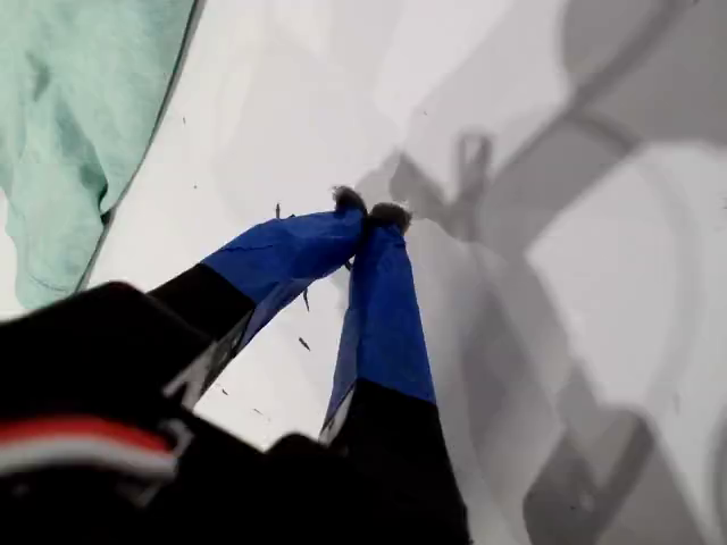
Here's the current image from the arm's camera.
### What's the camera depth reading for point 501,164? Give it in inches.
6.2 in.

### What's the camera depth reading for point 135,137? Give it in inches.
9.6 in.

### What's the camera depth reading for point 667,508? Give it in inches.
5.8 in.

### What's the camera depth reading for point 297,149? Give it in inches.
7.9 in.

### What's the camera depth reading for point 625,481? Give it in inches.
6.0 in.

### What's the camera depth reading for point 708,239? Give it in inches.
5.2 in.

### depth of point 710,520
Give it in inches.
5.6 in.

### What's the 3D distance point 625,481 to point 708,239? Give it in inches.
2.7 in.

